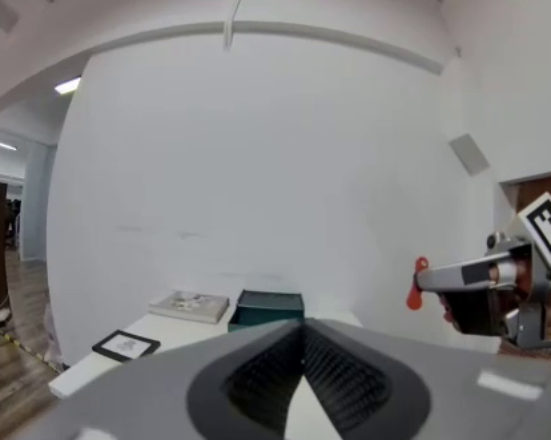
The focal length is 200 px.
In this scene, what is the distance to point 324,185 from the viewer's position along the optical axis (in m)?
0.80

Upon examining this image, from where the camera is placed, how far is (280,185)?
80.4cm

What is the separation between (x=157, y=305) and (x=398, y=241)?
998 millimetres

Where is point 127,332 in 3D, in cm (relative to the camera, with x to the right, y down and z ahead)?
(-43.1, 31.8, 46.3)

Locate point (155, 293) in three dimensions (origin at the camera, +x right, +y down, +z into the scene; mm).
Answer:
(-529, 315, 786)

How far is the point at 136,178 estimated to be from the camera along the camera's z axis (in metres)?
0.81

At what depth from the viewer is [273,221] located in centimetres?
79.7

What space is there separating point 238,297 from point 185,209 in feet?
1.36

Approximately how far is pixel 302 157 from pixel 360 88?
0.47 meters

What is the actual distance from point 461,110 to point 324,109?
2.418ft

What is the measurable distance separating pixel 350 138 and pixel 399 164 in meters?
0.26

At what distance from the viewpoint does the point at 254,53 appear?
83.0 cm

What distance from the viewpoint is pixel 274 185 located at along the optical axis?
2.638ft

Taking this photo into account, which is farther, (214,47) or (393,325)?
(214,47)

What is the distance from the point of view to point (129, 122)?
2.705 feet

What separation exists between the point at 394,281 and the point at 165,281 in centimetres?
99.5

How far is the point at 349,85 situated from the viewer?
0.82 metres

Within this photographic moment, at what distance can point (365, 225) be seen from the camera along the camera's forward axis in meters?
0.79

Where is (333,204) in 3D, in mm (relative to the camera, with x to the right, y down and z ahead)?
(236, -66, 797)
